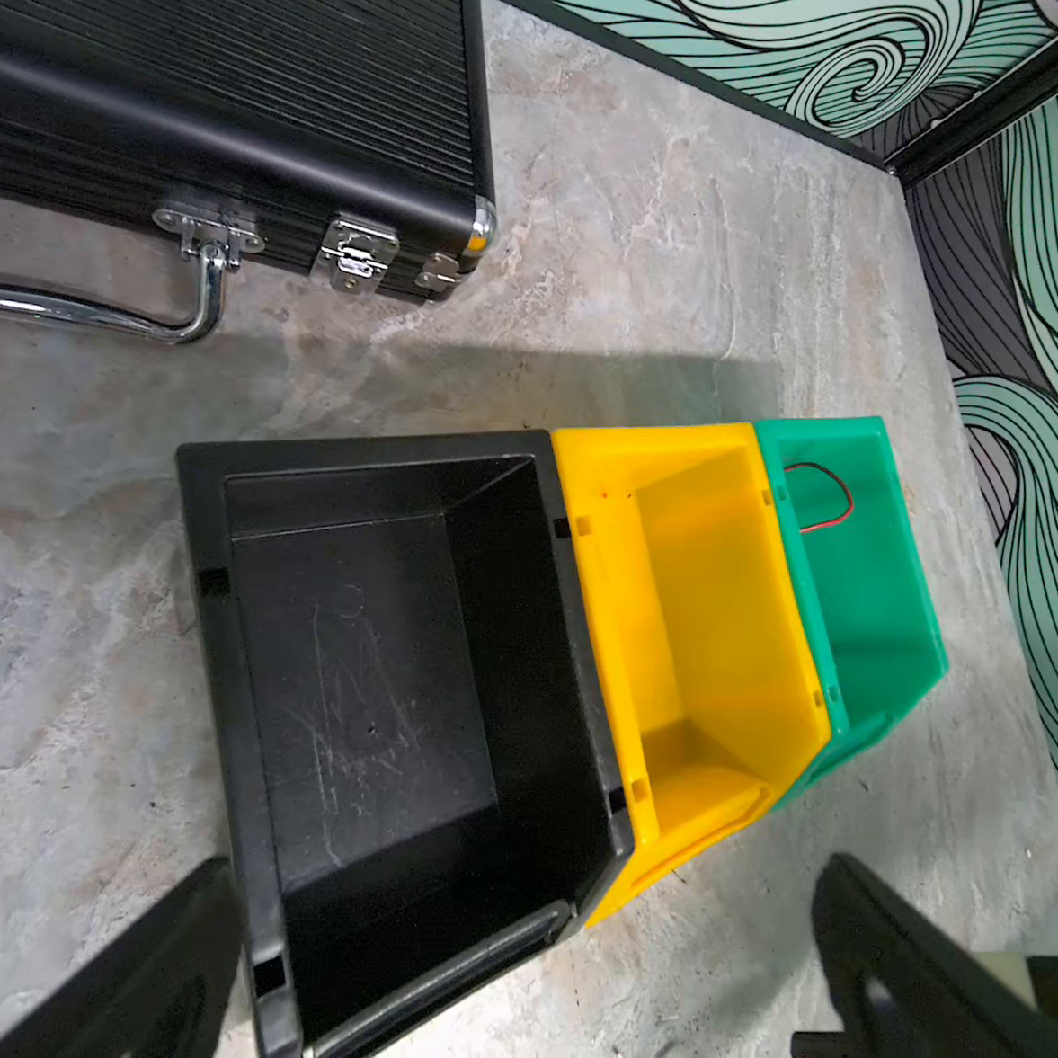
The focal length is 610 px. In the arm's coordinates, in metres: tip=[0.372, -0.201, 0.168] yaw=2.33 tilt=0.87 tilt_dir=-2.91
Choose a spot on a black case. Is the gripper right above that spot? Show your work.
Black case: pixel (93, 97)
Going straight down, the gripper lands at: (301, 783)
Gap right in the image ≈ -0.088 m
Gap up in the image ≈ 0.185 m
Image right, in the arm's axes = (cos(yaw), sin(yaw)) = (cos(2.33), sin(2.33)) = (-0.688, 0.725)
Image up, in the arm's axes = (-sin(yaw), cos(yaw)) = (-0.725, -0.688)
Move = gap right * image right + gap up * image up = -0.088 * (-0.688, 0.725) + 0.185 * (-0.725, -0.688) = (-0.074, -0.191) m
Goal = tip + move = (0.372, -0.201) + (-0.074, -0.191) = (0.298, -0.392) m
Distance to move = sqrt((-0.074)^2 + (-0.191)^2) = 0.205 m
Lined up (within 0.02 m)? 0.205 >= 0.02, so no
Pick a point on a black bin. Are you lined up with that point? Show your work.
Black bin: pixel (428, 820)
Going straight down, the gripper lands at: (301, 783)
Gap right in the image ≈ 0.051 m
Gap up in the image ≈ -0.017 m
Image right, in the arm's axes = (cos(yaw), sin(yaw)) = (cos(2.33), sin(2.33)) = (-0.688, 0.725)
Image up, in the arm's axes = (-sin(yaw), cos(yaw)) = (-0.725, -0.688)
Move = gap right * image right + gap up * image up = 0.051 * (-0.688, 0.725) + (-0.017) * (-0.725, -0.688) = (-0.023, 0.049) m
Goal = tip + move = (0.372, -0.201) + (-0.023, 0.049) = (0.349, -0.152) m
Distance to move = sqrt((-0.023)^2 + 0.049^2) = 0.054 m
Lined up (within 0.02 m)? 0.054 >= 0.02, so no
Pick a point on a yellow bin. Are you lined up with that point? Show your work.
Yellow bin: pixel (710, 685)
Going straight down, the gripper lands at: (301, 783)
Gap right in the image ≈ 0.196 m
Gap up in the image ≈ 0.034 m
Image right, in the arm's axes = (cos(yaw), sin(yaw)) = (cos(2.33), sin(2.33)) = (-0.688, 0.725)
Image up, in the arm's axes = (-sin(yaw), cos(yaw)) = (-0.725, -0.688)
Move = gap right * image right + gap up * image up = 0.196 * (-0.688, 0.725) + 0.034 * (-0.725, -0.688) = (-0.159, 0.119) m
Goal = tip + move = (0.372, -0.201) + (-0.159, 0.119) = (0.213, -0.082) m
Distance to move = sqrt((-0.159)^2 + 0.119^2) = 0.199 m
Lined up (within 0.02 m)? 0.199 >= 0.02, so no
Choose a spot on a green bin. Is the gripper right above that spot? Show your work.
Green bin: pixel (859, 588)
Going straight down, the gripper lands at: (301, 783)
Gap right in the image ≈ 0.308 m
Gap up in the image ≈ 0.088 m
Image right, in the arm's axes = (cos(yaw), sin(yaw)) = (cos(2.33), sin(2.33)) = (-0.688, 0.725)
Image up, in the arm's axes = (-sin(yaw), cos(yaw)) = (-0.725, -0.688)
Move = gap right * image right + gap up * image up = 0.308 * (-0.688, 0.725) + 0.088 * (-0.725, -0.688) = (-0.276, 0.163) m
Goal = tip + move = (0.372, -0.201) + (-0.276, 0.163) = (0.096, -0.038) m
Distance to move = sqrt((-0.276)^2 + 0.163^2) = 0.321 m
Lined up (within 0.02 m)? 0.321 >= 0.02, so no
